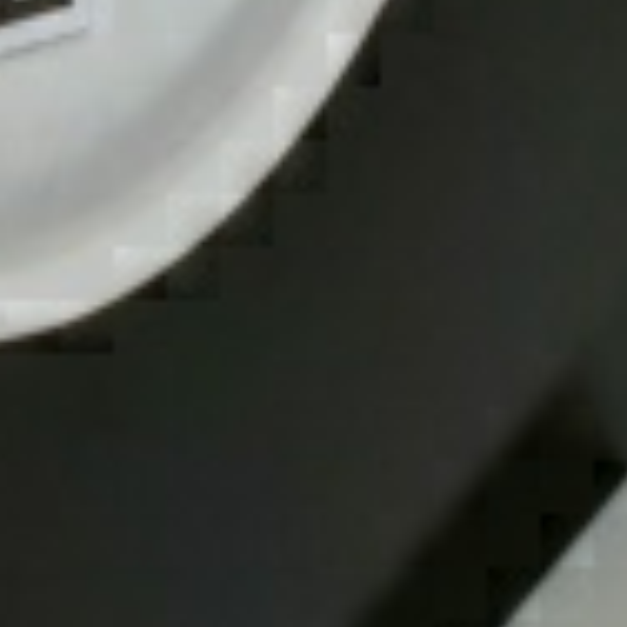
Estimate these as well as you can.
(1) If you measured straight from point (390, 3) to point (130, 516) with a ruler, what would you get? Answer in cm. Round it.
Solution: 7
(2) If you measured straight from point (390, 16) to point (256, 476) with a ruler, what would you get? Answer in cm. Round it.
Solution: 6
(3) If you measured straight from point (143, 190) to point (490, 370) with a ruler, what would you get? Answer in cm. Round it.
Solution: 7
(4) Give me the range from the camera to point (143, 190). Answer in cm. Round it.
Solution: 18
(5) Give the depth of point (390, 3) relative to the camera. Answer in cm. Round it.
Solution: 19
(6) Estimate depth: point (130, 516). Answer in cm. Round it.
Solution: 20
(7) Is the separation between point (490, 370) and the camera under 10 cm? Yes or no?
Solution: no
